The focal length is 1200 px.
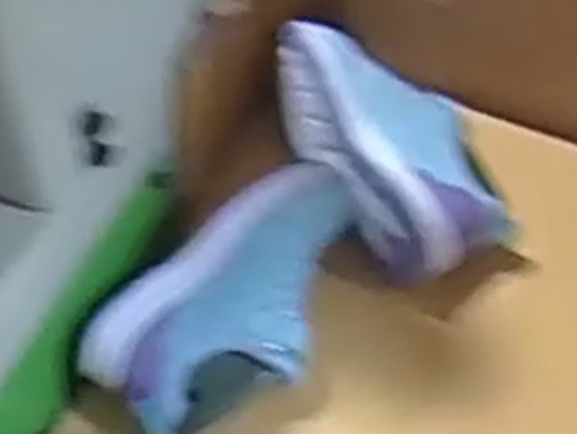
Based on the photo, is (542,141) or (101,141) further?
(542,141)

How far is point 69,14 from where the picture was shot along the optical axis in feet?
1.75

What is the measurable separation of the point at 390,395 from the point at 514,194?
6.11 inches

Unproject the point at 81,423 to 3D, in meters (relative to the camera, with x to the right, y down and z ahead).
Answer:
(-0.115, 0.115, 0.655)

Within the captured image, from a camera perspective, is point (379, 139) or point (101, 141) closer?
point (101, 141)

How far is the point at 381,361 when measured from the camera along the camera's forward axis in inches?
26.65

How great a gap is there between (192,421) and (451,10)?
305 millimetres

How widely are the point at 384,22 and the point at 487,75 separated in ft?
0.24

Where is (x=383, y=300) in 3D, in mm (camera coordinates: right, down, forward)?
(54, 49, 700)

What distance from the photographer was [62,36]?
0.53m

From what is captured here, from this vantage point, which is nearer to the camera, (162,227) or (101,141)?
(101,141)

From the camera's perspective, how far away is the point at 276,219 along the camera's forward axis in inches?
25.83

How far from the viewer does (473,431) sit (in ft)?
2.14

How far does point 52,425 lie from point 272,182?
0.18 m

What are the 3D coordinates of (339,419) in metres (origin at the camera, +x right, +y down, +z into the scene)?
(0.028, 0.110, 0.654)

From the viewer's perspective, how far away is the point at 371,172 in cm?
68.4

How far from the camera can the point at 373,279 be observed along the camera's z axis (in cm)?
70.3

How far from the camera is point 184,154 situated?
69.3 cm

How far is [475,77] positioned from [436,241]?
0.496ft

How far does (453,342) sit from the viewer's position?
27.02 inches

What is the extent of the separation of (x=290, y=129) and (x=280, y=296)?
136 millimetres
